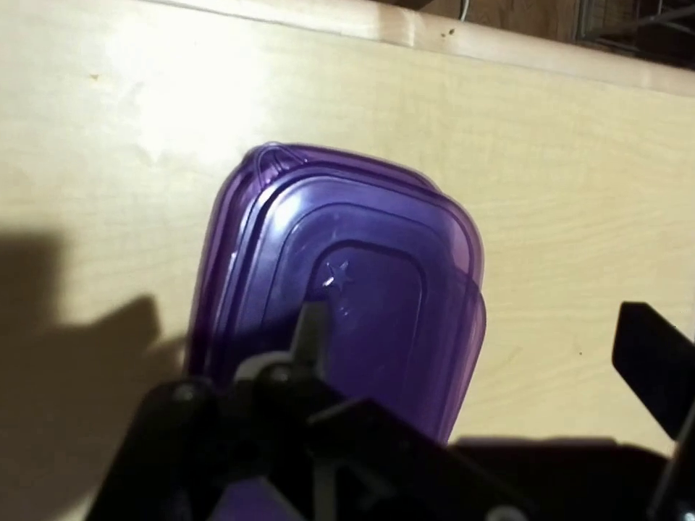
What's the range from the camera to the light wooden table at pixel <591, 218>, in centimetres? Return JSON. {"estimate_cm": 42.4}
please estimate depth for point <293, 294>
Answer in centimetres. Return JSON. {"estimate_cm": 28.9}
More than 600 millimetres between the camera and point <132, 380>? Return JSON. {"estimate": false}
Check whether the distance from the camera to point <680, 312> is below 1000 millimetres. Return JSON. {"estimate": true}
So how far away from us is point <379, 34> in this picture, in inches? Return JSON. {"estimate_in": 12.1}
